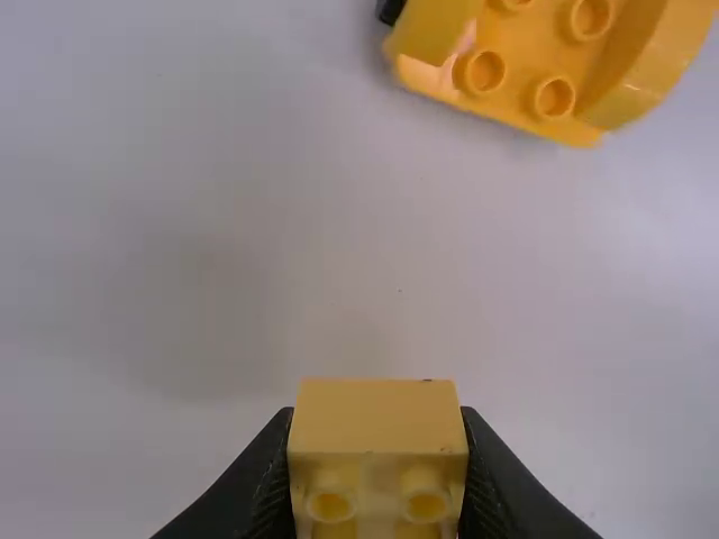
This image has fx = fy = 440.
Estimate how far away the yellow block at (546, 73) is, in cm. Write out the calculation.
True size ≈ 5.6 cm
Endpoints: (396, 73), (682, 73)
Apparent size = 682 - 396 = 286 px
Distance from the camera = focal length · true size / apparent size = 440 · 5.6 / 286 = 8.6 cm
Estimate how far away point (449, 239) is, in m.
0.13
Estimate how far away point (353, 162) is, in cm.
11.4
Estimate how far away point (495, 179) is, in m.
0.12
